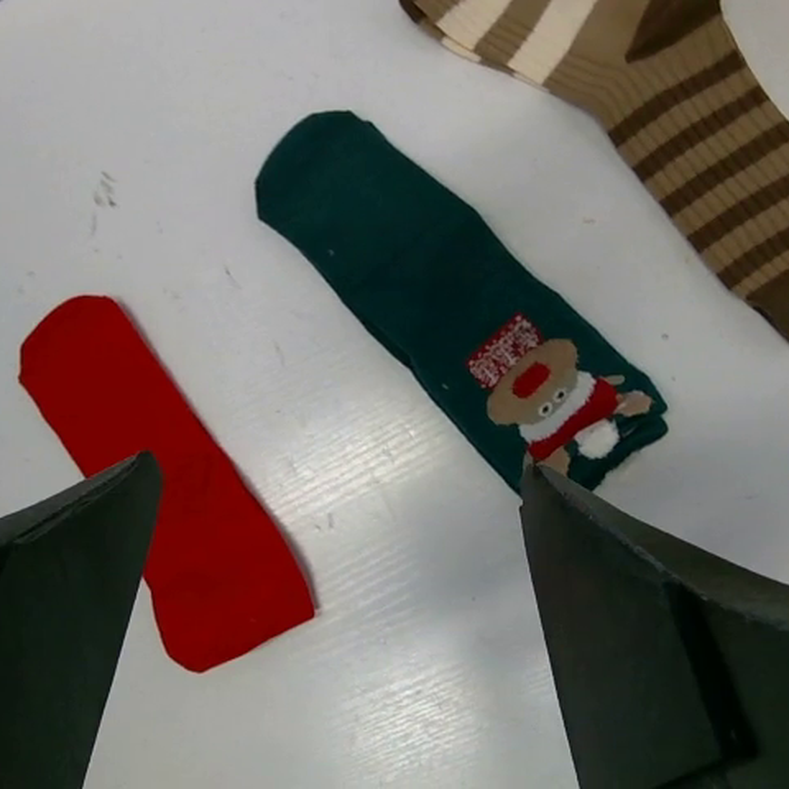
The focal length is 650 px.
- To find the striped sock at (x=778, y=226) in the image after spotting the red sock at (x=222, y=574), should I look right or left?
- right
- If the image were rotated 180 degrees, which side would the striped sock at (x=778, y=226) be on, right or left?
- left
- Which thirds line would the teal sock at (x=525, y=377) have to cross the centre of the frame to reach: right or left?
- left
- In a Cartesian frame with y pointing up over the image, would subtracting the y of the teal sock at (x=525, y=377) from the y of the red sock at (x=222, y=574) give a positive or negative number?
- negative
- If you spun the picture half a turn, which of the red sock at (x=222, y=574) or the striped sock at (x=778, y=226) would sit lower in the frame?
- the striped sock
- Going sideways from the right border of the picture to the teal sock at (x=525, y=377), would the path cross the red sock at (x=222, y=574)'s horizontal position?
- no
